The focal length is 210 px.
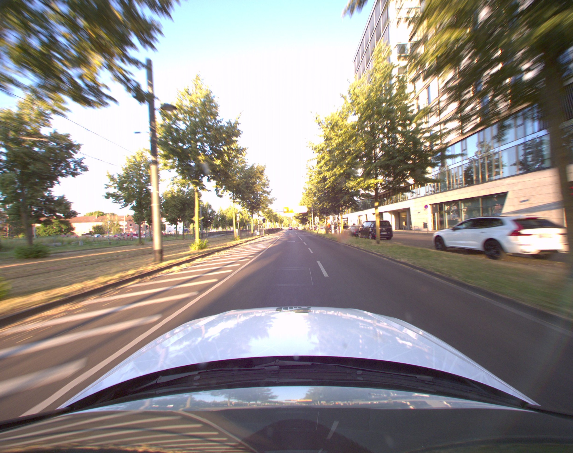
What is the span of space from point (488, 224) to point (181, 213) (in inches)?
1375

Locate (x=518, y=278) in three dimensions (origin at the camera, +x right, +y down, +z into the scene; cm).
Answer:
(519, 119, 488)

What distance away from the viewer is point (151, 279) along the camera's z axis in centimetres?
664

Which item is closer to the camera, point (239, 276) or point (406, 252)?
point (239, 276)

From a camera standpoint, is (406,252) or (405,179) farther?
(405,179)

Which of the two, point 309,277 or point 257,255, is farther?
point 257,255

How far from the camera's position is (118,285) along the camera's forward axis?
5.88 metres

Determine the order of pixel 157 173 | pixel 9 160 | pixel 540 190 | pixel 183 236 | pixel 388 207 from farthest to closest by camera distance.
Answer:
pixel 388 207 > pixel 183 236 > pixel 540 190 > pixel 9 160 > pixel 157 173

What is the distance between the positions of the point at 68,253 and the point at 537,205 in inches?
1437

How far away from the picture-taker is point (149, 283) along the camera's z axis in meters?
6.14

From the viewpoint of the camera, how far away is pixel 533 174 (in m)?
16.4

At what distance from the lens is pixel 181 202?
33.2m

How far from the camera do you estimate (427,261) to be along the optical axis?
23.7 feet

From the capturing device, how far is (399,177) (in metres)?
12.1

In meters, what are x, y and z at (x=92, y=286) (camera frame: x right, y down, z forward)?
(-4.94, 1.51, 5.34)

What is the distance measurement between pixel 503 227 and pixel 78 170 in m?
25.8

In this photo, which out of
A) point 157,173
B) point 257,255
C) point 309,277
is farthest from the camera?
point 257,255

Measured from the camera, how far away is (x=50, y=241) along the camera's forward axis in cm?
4192

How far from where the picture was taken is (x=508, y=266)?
6.03m

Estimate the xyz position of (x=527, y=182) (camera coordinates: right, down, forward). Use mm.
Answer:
(18610, -3319, 16855)

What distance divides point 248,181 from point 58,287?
20.5 metres

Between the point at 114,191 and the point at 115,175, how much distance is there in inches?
93.3

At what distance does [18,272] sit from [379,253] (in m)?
15.3
